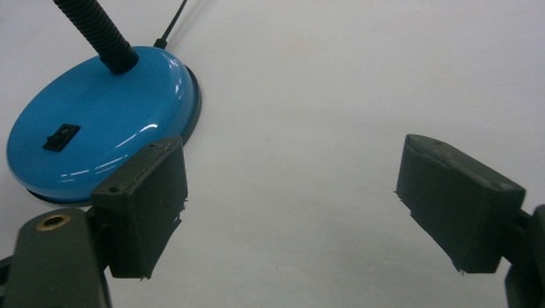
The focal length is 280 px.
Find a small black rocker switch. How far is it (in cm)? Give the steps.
Position in the image: (61, 137)
Opposite edges: (48, 149), (73, 124)
Span in pixels = sqrt((73 - 48)^2 + (149 - 124)^2) = 35 px
Real span: about 2.2 cm
Depth = focal length * real span / span in pixels = 280 * 2.2 / 35 = 17.6 cm
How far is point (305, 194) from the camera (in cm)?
15.4
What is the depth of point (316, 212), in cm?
14.7
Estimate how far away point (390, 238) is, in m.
0.133
